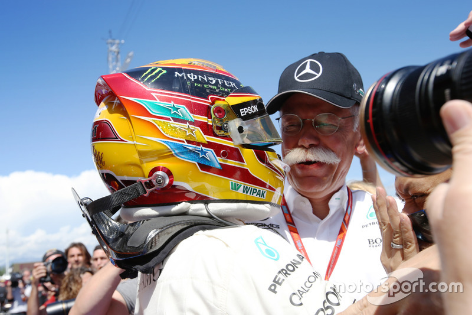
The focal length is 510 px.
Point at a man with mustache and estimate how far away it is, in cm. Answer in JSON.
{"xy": [325, 171], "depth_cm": 117.9}
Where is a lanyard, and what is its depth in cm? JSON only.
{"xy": [337, 240], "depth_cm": 110.5}
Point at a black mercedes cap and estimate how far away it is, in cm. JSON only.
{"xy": [320, 81], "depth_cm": 114.5}
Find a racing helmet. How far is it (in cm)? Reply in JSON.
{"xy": [177, 156], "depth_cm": 91.4}
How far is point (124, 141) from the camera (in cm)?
91.6
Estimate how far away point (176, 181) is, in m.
0.912
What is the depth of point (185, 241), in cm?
82.3
